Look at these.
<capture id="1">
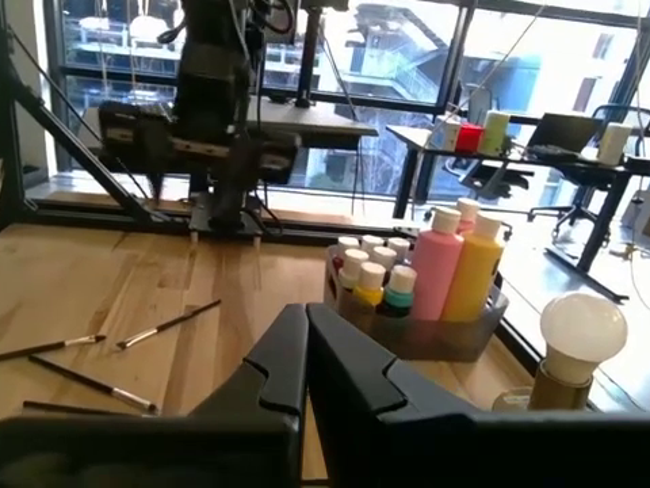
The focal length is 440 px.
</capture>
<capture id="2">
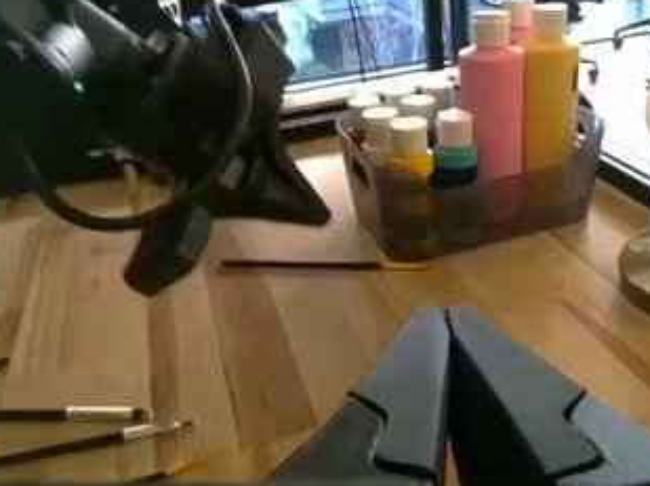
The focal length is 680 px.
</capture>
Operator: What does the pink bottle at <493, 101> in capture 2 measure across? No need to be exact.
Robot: Approx. 5 cm
